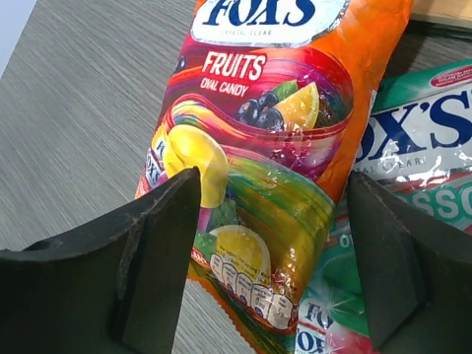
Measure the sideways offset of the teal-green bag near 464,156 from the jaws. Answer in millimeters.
Close to 65 mm to the right.

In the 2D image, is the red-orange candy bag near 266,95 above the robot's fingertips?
Yes.

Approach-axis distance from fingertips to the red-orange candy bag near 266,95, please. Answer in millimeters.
Approximately 21 mm.

